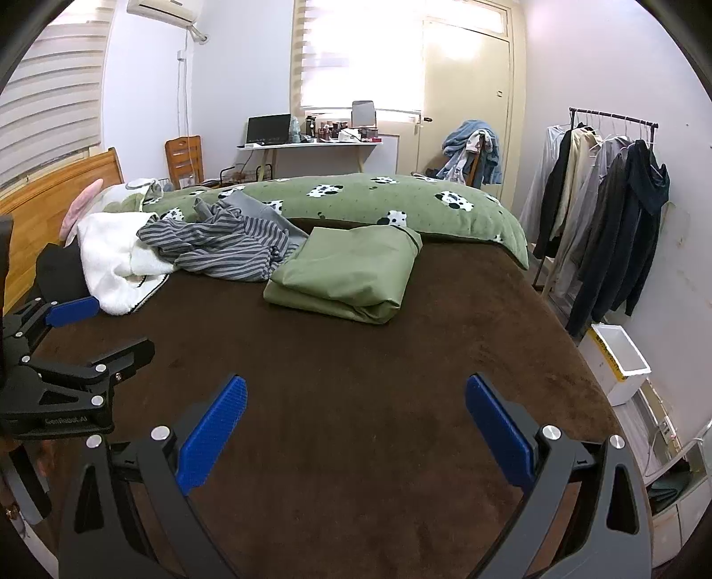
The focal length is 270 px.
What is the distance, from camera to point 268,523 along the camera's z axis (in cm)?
20.7

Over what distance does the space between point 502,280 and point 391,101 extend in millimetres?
1834

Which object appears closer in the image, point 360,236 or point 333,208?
point 360,236

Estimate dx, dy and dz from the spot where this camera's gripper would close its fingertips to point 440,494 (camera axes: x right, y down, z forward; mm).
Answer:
(96, 187, 109)

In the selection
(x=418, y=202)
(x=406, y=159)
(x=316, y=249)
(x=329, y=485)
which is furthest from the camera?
(x=406, y=159)

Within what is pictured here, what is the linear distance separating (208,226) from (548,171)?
1466 mm

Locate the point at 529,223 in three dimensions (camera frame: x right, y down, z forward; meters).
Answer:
(0.914, -0.379, 1.183)

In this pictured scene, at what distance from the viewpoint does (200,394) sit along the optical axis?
35.1 cm

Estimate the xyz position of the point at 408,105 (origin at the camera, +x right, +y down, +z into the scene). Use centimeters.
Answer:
(41.5, -148.2, 173.0)

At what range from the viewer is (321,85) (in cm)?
165.8

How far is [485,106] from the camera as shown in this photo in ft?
5.431

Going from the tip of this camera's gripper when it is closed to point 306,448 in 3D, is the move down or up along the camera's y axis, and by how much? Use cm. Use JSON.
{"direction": "down", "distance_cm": 15.1}

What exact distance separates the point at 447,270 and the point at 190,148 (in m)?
2.377

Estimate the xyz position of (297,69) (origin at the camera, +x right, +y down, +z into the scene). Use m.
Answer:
(-0.457, -1.782, 1.571)

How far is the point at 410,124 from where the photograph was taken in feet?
6.001

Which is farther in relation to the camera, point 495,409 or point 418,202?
point 418,202

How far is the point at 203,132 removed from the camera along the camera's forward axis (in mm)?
1854

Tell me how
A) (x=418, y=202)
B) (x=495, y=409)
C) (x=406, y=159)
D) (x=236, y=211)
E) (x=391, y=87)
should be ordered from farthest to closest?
1. (x=406, y=159)
2. (x=391, y=87)
3. (x=418, y=202)
4. (x=236, y=211)
5. (x=495, y=409)

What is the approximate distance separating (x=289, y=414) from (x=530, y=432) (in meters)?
0.330

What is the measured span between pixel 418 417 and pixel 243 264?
530 mm

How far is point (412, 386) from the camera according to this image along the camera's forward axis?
382 mm

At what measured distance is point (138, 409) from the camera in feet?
0.993

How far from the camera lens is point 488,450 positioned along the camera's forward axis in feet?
0.912

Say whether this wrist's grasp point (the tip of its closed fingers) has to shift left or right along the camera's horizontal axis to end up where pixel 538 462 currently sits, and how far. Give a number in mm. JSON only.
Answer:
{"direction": "right", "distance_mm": 53}

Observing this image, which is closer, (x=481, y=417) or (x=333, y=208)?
(x=481, y=417)

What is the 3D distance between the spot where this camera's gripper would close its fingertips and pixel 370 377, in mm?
283

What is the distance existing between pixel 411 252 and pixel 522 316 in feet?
0.967
